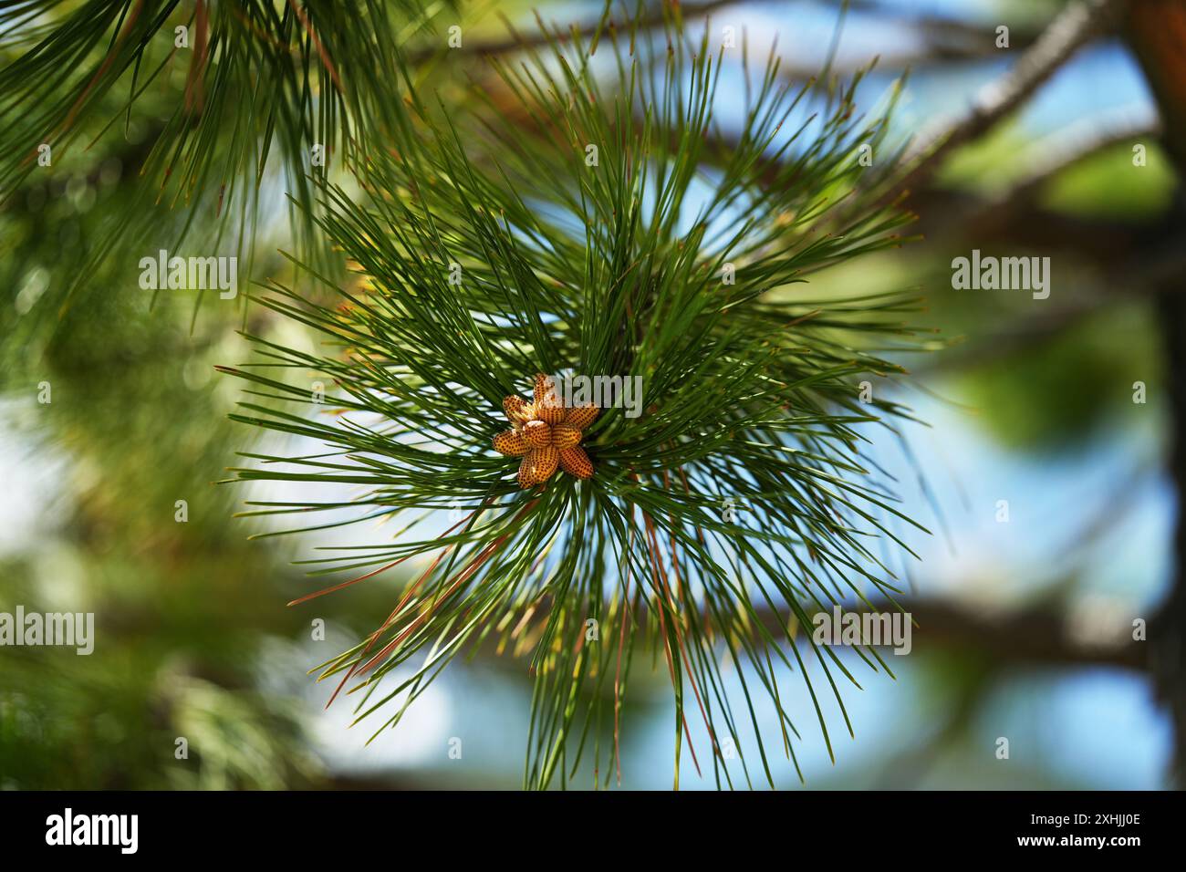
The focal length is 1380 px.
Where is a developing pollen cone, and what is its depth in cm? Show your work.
Pixel: (546, 434)
Edges: (535, 378), (570, 474)
Size in pixels = √((570 - 535)² + (474 - 378)²) = 102 px
True size ≈ 3.3 cm
Distance = focal length × true size / size in pixels = 1380 × 3.3 / 102 = 44.6 cm
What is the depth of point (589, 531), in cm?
47.4
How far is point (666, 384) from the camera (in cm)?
44.9
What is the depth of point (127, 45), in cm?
44.9
